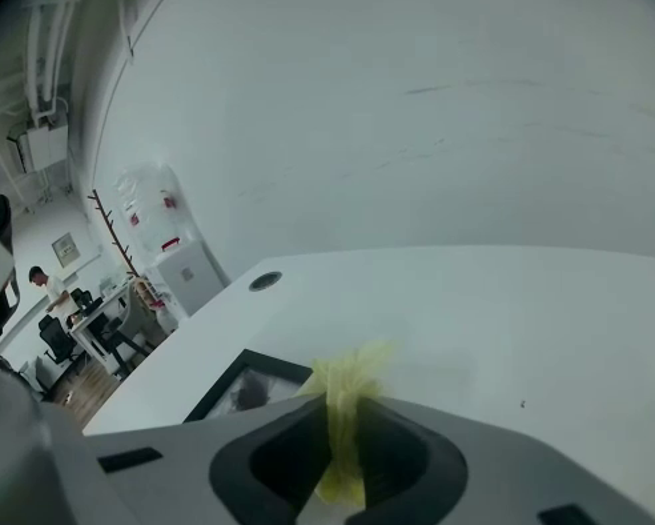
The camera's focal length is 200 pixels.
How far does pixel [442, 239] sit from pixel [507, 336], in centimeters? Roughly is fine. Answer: 46
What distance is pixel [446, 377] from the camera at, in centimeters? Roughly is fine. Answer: 12
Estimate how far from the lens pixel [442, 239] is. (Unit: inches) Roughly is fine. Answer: 21
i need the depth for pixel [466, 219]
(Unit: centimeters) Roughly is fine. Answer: 48
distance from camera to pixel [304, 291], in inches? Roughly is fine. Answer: 12
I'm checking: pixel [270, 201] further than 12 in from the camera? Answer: yes
